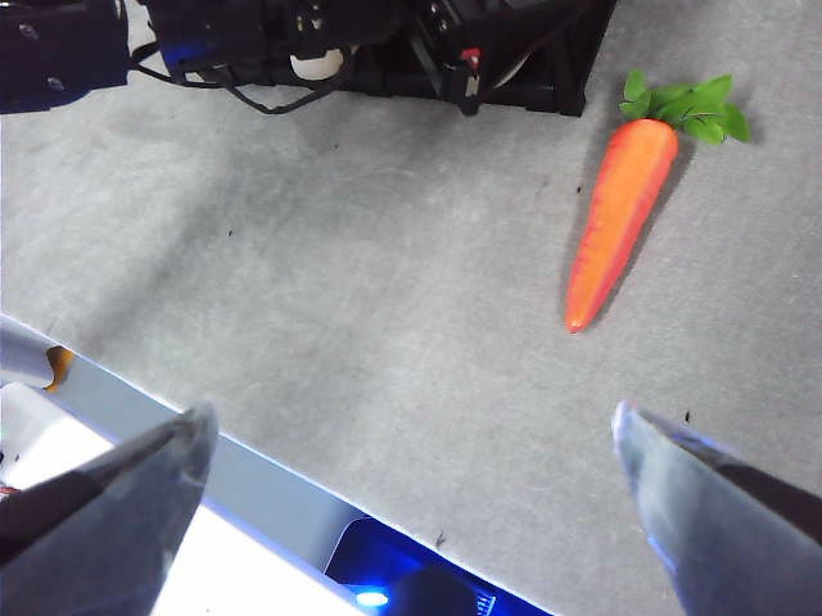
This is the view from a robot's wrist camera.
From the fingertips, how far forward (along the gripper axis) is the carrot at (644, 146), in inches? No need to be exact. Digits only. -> 10
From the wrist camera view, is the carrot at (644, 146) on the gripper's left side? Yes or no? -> no
